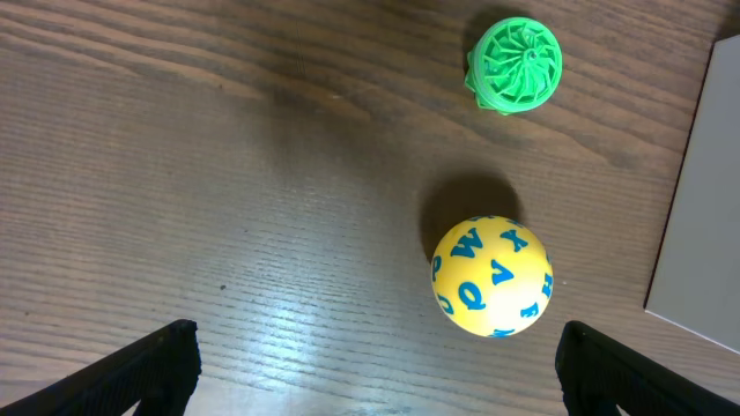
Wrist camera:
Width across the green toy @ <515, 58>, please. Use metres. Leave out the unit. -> 0.053
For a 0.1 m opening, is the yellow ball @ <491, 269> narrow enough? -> yes
